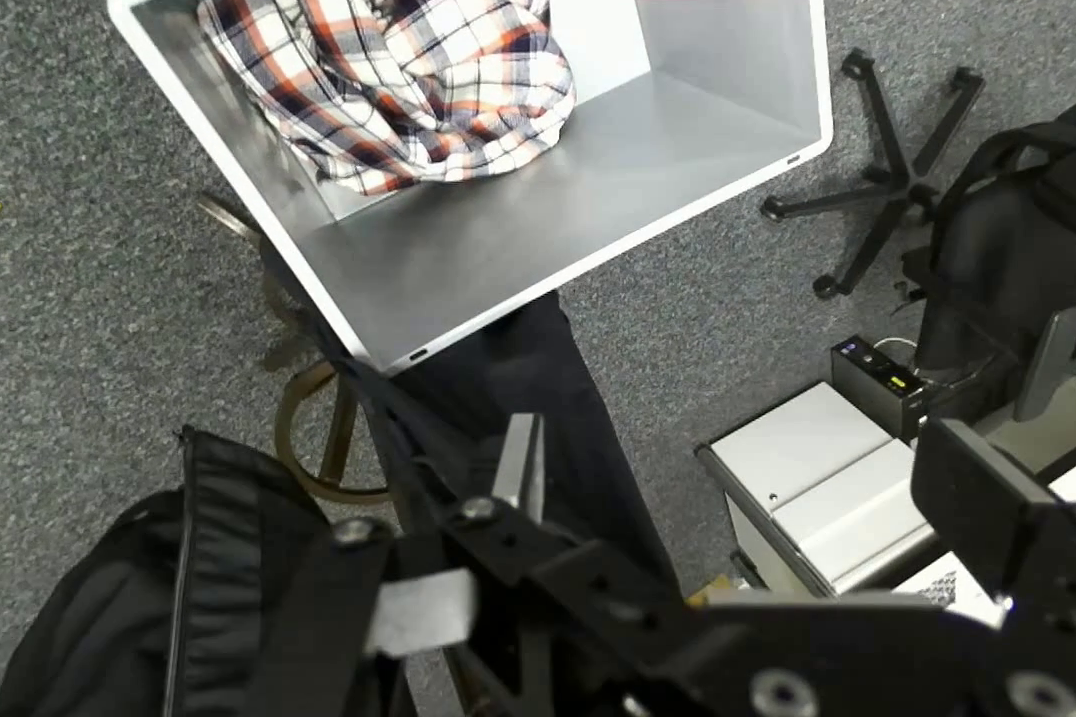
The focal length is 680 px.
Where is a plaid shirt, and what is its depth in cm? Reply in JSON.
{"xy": [452, 88], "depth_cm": 85.3}
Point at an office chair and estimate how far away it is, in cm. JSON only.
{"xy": [1023, 228], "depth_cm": 138.3}
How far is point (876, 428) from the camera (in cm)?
200.9
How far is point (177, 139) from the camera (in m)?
1.18
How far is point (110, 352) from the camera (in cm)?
131.0
